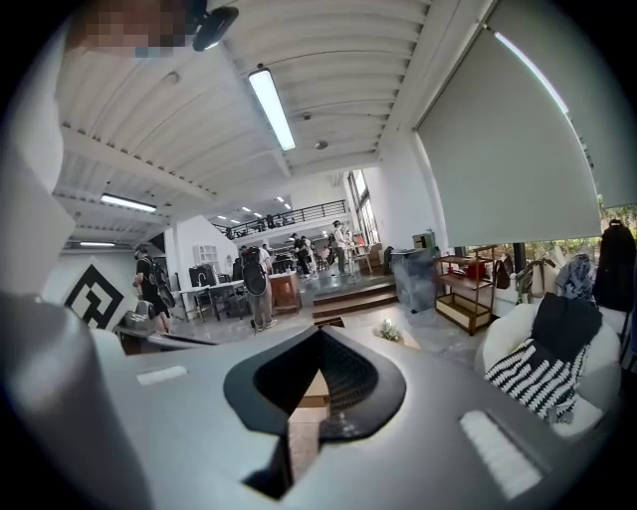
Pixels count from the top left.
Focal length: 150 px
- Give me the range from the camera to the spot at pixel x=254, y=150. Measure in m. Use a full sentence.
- The camera is separated from the spot at pixel x=254, y=150 by 2.015 metres.
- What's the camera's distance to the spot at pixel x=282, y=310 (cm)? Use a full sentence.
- In camera coordinates, the spot at pixel x=282, y=310 has a depth of 274.1 centimetres.
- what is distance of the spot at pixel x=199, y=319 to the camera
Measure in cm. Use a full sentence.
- From the lens, the spot at pixel x=199, y=319 is about 293.2 centimetres away.
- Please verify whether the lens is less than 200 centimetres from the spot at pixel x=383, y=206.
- No
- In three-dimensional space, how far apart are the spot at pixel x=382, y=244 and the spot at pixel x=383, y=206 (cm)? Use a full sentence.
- The spot at pixel x=382, y=244 and the spot at pixel x=383, y=206 are 105.5 centimetres apart.
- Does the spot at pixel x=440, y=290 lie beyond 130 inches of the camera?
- No
